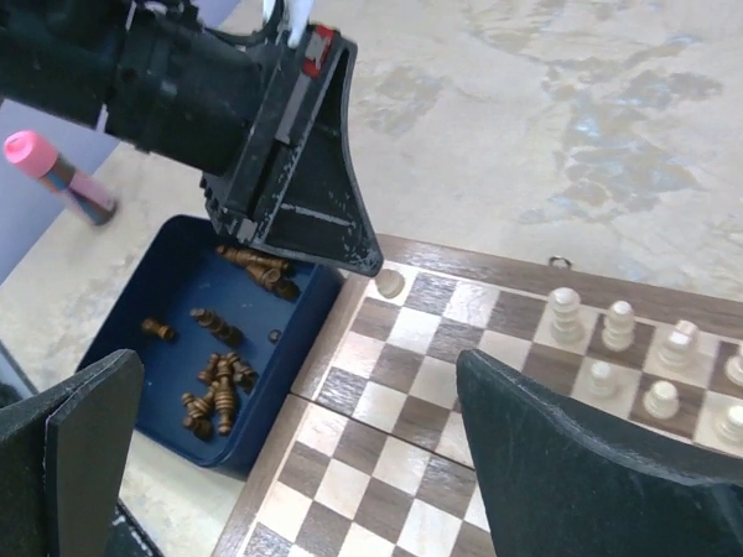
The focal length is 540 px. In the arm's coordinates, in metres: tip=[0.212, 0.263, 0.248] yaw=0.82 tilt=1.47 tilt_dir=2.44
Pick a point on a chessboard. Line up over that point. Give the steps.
Chessboard: at (357, 520)
Spot straight below the gripper: (462, 507)
Gap right in the image ~ -0.066 m
Gap up in the image ~ -0.001 m
Image right, in the arm's axes = (cos(yaw), sin(yaw)) = (cos(0.82), sin(0.82)) = (0.682, 0.731)
Image up, in the arm's axes = (-sin(yaw), cos(yaw)) = (-0.731, 0.682)
Move = gap right * image right + gap up * image up = -0.066 * (0.682, 0.731) + (-0.001) * (-0.731, 0.682) = (-0.044, -0.049) m
Target = tip + move = (0.212, 0.263) + (-0.044, -0.049) = (0.168, 0.214) m
Distance to move = sqrt((-0.044)**2 + (-0.049)**2) = 0.066 m
Lined up before moving (within 0.02 m)? 0.066 >= 0.02, so no
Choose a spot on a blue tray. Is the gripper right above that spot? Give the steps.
Blue tray: at (182, 279)
Spot straight below the gripper: (462, 507)
Gap right in the image ~ -0.237 m
Gap up in the image ~ 0.236 m
Image right, in the arm's axes = (cos(yaw), sin(yaw)) = (cos(0.82), sin(0.82)) = (0.682, 0.731)
Image up, in the arm's axes = (-sin(yaw), cos(yaw)) = (-0.731, 0.682)
Move = gap right * image right + gap up * image up = -0.237 * (0.682, 0.731) + 0.236 * (-0.731, 0.682) = (-0.334, -0.012) m
Target = tip + move = (0.212, 0.263) + (-0.334, -0.012) = (-0.122, 0.251) m
Distance to move = sqrt((-0.334)**2 + (-0.012)**2) = 0.334 m
Lined up (within 0.02 m)? 0.334 >= 0.02, so no
